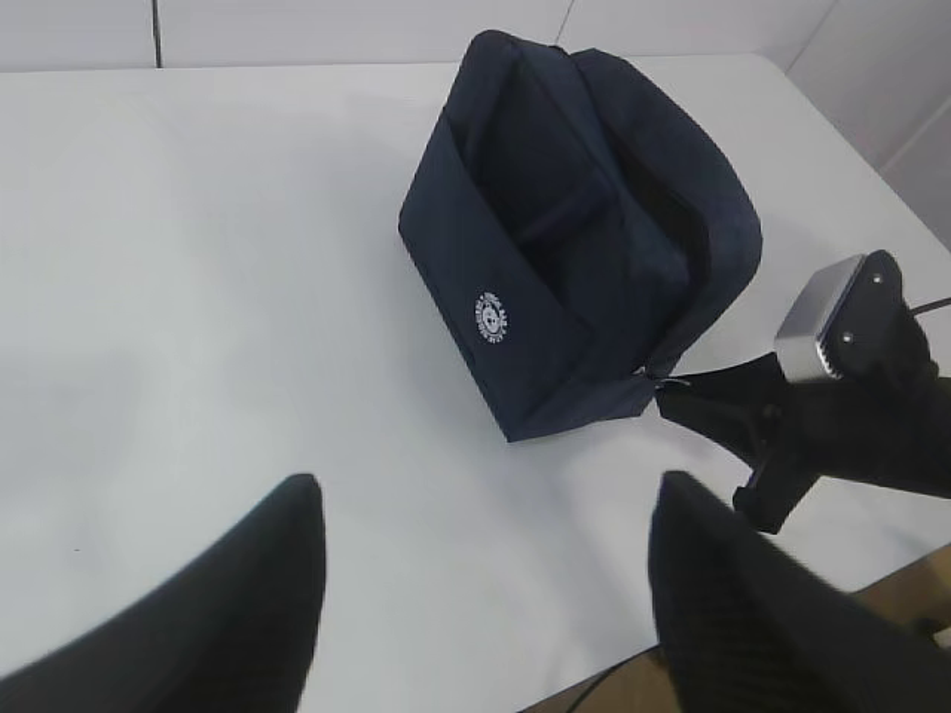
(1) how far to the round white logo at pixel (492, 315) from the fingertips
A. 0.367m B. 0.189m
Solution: A
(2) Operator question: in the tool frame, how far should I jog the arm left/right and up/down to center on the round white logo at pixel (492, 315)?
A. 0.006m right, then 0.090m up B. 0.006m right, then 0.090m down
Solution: B
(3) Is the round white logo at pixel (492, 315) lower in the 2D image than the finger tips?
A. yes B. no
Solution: B
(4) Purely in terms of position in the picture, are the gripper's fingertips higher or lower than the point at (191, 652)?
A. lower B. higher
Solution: B
